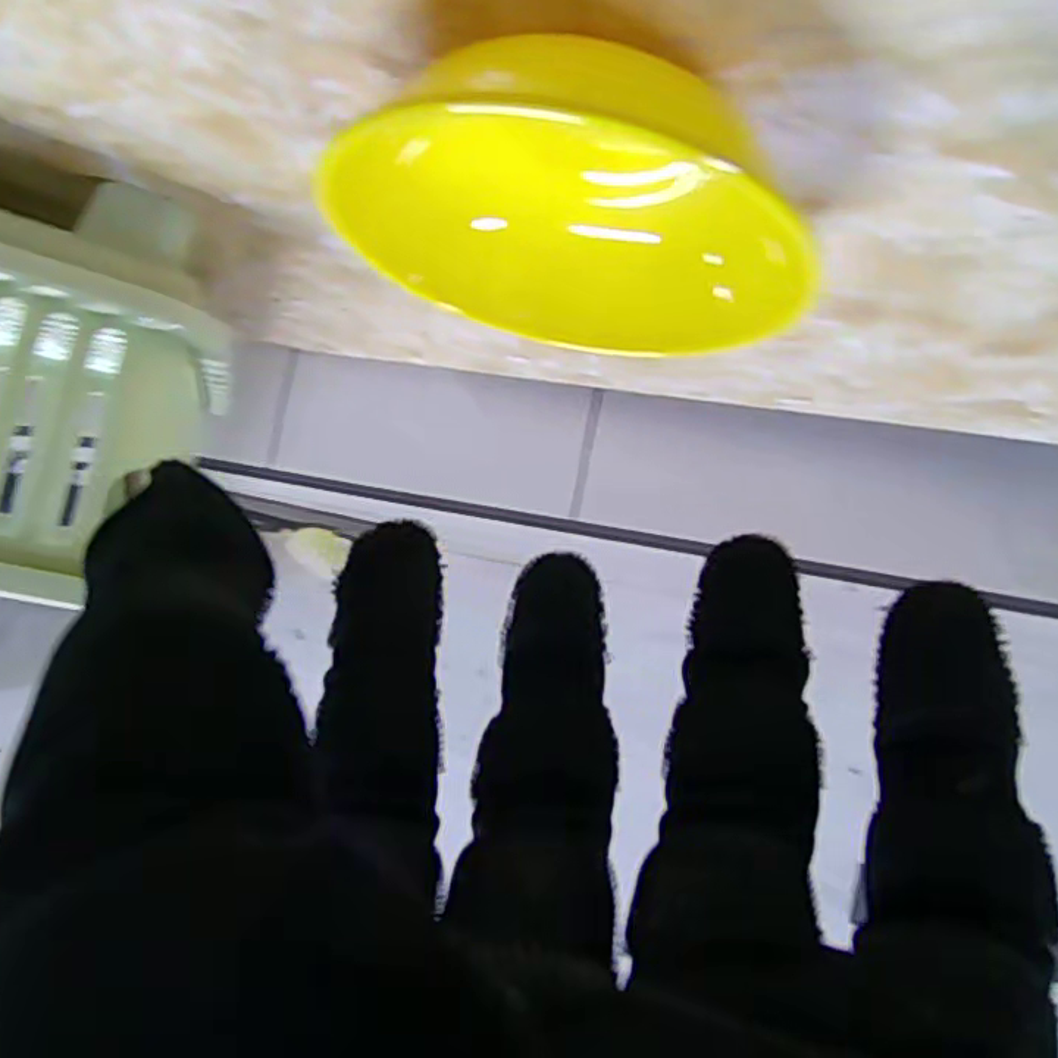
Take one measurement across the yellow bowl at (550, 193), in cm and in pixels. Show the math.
Actual size ≈ 12.0 cm
Edge pixels: (359, 122), (818, 270)
Apparent size = √((818 - 359)² + (270 - 122)²) = 482 px
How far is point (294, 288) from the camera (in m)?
0.453
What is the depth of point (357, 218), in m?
0.245
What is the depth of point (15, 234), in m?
0.338
